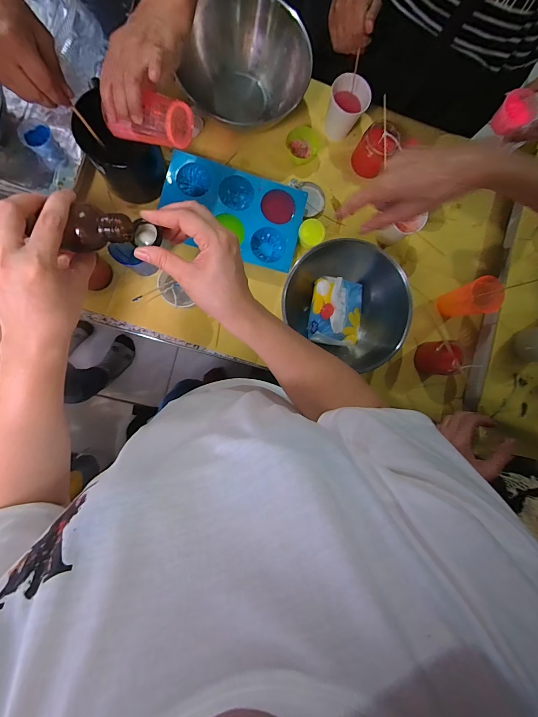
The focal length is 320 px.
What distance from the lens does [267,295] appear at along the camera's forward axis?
0.663 meters

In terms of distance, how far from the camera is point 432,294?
26.42 inches

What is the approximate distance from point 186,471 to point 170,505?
0.029 m

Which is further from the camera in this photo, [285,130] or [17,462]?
[285,130]

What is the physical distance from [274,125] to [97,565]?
0.728 metres

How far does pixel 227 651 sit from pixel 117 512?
11.3cm

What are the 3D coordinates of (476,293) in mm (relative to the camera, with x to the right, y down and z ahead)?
(398, -125, 612)

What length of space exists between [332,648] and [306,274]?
0.549 metres

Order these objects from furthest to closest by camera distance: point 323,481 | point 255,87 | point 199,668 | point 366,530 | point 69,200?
point 255,87 > point 69,200 > point 323,481 > point 366,530 > point 199,668

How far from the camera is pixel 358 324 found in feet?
1.950

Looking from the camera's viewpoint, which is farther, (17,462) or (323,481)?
(17,462)

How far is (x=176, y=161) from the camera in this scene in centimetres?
58.7

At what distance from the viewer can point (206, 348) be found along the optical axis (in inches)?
24.47

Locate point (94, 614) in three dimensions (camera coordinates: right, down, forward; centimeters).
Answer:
(-9.6, 14.1, 17.6)

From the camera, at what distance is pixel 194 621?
16.9 cm

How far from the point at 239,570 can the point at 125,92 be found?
0.508 metres

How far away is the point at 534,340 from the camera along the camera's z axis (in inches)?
24.48

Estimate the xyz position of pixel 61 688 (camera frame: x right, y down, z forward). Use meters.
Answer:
(-0.100, 0.158, 0.153)

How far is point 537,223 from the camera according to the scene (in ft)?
1.971

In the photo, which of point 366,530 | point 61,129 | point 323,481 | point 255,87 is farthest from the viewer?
point 255,87

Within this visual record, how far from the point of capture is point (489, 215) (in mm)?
657

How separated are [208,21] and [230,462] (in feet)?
2.306
